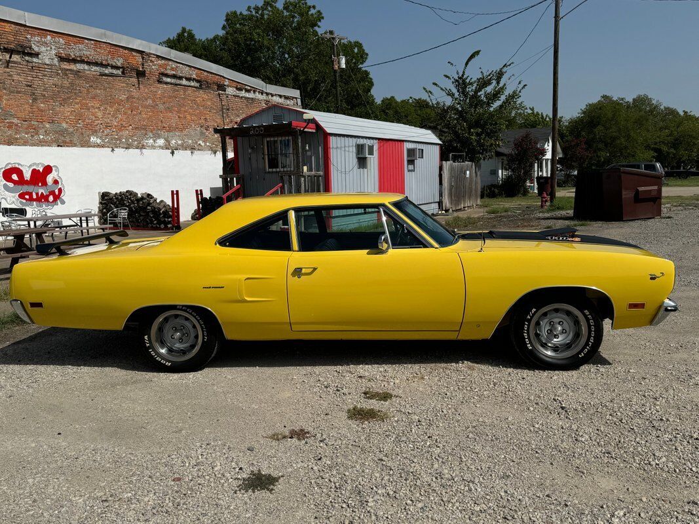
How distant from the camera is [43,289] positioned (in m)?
4.84

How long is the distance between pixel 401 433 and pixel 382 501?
77 centimetres

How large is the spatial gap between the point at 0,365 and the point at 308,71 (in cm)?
5518

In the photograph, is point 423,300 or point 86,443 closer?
point 86,443

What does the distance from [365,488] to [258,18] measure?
2562 inches

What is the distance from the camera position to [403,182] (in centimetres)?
1912

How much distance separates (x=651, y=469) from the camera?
3.19m

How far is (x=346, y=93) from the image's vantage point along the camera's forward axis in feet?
203

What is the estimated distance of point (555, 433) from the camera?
3.62 meters

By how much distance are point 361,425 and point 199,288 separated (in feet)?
5.85

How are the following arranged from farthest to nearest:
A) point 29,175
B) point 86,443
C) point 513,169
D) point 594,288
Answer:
point 513,169
point 29,175
point 594,288
point 86,443

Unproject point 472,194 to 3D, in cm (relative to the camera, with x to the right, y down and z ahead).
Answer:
(533, -290, 2528)

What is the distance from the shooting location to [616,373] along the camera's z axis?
460 centimetres

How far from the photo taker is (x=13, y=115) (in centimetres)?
1588

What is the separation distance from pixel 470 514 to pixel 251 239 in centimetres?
284

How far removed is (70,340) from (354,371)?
10.6 ft

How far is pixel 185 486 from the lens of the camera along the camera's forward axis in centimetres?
319

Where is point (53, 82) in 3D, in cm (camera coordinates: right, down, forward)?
(-859, -521, 1695)

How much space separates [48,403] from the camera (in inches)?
174

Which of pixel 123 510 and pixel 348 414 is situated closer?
pixel 123 510

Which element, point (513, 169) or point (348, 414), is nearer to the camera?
point (348, 414)

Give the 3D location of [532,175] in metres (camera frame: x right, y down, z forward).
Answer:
(12.48, -5.86, 39.78)

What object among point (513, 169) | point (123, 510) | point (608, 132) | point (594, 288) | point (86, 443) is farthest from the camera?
point (608, 132)
